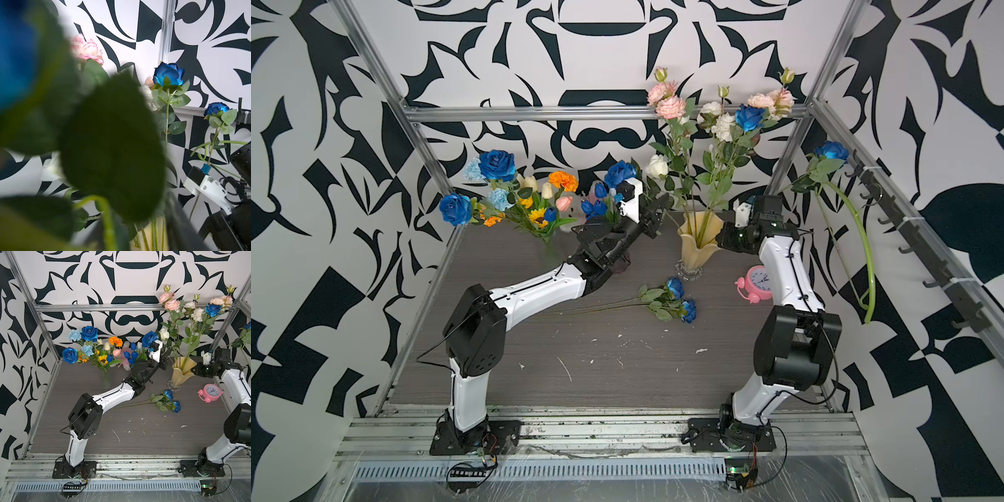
| true distance the point at 213,56 to the point at 176,88 | 32.8 cm |
| the point at 223,59 to the point at 172,59 straight line | 20.7 cm |
| the point at 124,34 → the point at 185,55 length | 26.2 cm |
| the point at 223,59 vs the point at 185,55 nearer camera | the point at 223,59 |
| the point at 176,88 depth estimate | 27.6 cm |
| extra camera distance the point at 172,59 compared to the point at 213,56 | 12.7 cm |
| farther target (the point at 31,178, the point at 124,34) | the point at 124,34 |
